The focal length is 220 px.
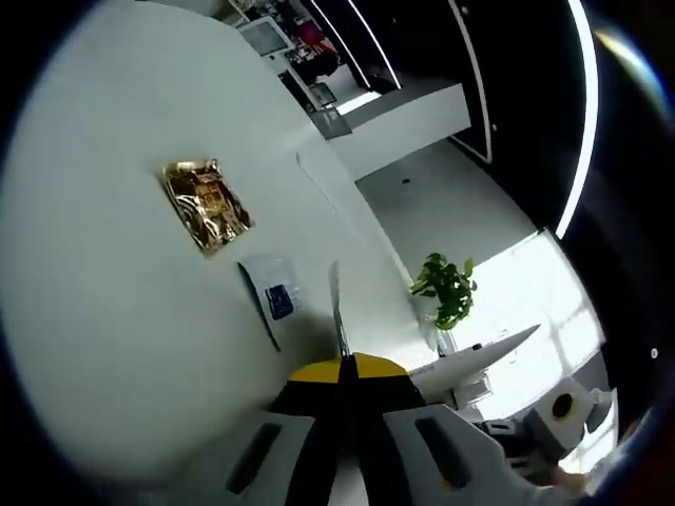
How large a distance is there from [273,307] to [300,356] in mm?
40

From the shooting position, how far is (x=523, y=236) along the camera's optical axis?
7.008ft

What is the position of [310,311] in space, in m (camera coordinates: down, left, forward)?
(0.050, 0.027, 0.185)

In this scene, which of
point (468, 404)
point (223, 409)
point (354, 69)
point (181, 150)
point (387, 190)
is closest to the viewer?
point (223, 409)

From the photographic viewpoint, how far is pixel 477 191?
273.7 centimetres

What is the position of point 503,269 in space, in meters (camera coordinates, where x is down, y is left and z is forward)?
(0.196, -1.921, 2.144)

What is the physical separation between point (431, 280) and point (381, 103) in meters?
2.727

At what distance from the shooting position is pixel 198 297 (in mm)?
94

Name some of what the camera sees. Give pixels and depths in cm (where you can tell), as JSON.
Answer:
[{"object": "blue label", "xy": [273, 300], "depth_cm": 14.7}, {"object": "potted plant", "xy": [447, 293], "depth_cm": 91.9}, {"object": "white table", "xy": [95, 316]}, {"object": "gold sachet", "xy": [205, 207], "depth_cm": 12.2}, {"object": "thin sachet", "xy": [338, 311]}]

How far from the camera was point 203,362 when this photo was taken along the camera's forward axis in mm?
78

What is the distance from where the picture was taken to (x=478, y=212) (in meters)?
2.591

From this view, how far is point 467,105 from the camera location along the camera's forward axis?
2.357m

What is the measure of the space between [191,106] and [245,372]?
219 mm

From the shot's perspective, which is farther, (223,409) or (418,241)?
(418,241)

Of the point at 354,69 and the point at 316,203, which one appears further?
the point at 354,69

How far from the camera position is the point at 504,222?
2.345m

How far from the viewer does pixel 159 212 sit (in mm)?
88

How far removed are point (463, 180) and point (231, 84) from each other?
346.7 centimetres
